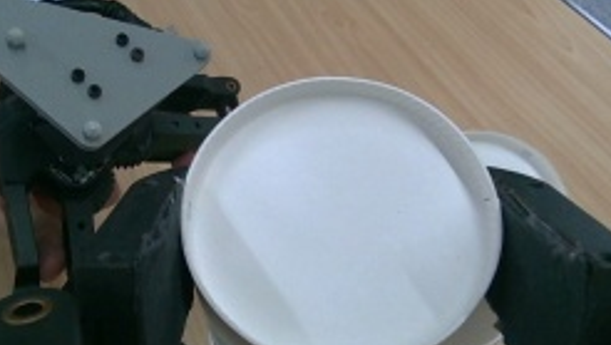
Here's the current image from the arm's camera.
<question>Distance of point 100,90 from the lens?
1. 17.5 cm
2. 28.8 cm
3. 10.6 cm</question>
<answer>1</answer>
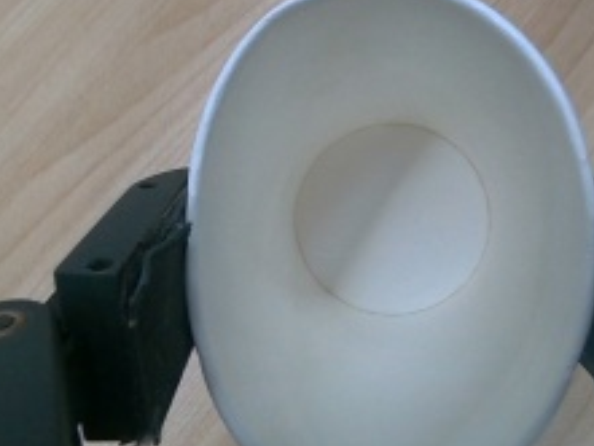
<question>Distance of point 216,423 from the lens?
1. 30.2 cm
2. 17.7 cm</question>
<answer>2</answer>
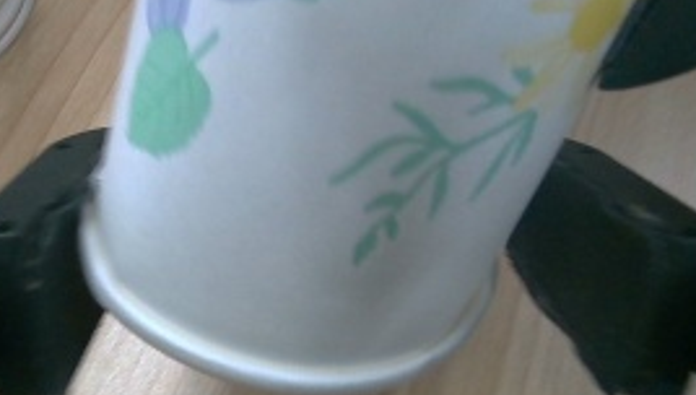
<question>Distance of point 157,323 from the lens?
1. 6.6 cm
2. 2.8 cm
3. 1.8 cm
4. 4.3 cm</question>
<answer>1</answer>
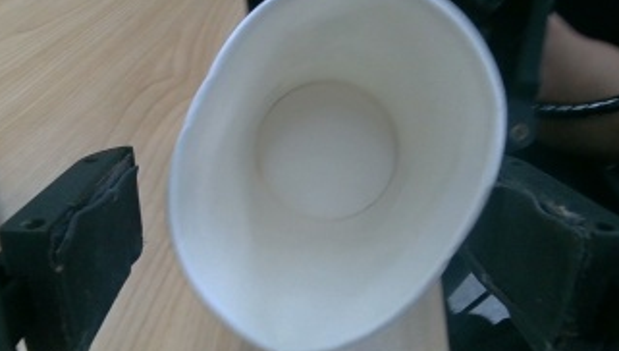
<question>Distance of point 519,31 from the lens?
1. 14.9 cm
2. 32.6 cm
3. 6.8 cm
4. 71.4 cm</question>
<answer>1</answer>
